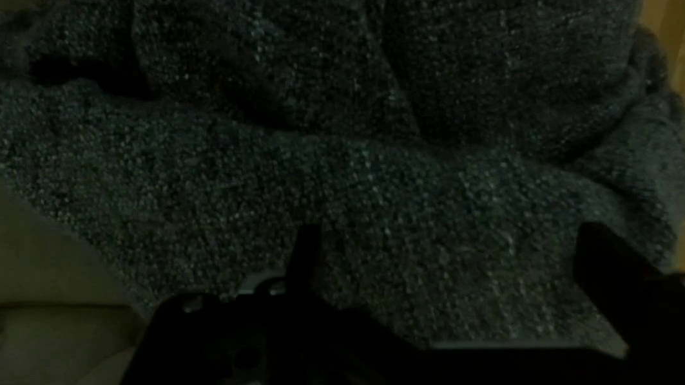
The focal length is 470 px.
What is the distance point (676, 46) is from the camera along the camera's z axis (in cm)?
92.5

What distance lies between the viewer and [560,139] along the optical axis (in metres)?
0.209

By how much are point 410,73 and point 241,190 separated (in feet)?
0.280

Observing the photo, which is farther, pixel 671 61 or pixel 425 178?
pixel 671 61

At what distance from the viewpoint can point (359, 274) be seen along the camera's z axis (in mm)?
173

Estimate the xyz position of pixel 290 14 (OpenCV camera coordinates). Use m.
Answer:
(-0.020, -0.069, 0.183)

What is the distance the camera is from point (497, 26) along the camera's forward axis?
0.196 metres

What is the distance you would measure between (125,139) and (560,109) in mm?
195

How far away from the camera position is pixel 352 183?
0.166 meters

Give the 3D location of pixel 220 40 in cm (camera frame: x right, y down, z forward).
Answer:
(-5.0, -6.3, 19.7)

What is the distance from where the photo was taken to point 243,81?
0.200 m

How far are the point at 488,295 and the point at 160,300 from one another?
133 mm

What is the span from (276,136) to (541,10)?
129mm

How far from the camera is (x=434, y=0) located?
188 mm

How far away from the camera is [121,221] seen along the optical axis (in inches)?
7.74

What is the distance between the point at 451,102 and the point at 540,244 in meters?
0.072

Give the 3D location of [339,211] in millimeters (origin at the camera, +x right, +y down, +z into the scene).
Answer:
(-1, 7, 167)

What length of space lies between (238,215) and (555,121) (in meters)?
0.149

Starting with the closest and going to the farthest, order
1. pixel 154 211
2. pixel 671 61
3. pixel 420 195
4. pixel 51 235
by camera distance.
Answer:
pixel 420 195 → pixel 154 211 → pixel 51 235 → pixel 671 61

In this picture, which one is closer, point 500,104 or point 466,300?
point 466,300

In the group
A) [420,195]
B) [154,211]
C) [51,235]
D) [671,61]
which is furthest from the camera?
[671,61]

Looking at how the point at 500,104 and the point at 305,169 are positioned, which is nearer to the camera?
the point at 305,169

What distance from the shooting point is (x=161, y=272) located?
7.80 inches
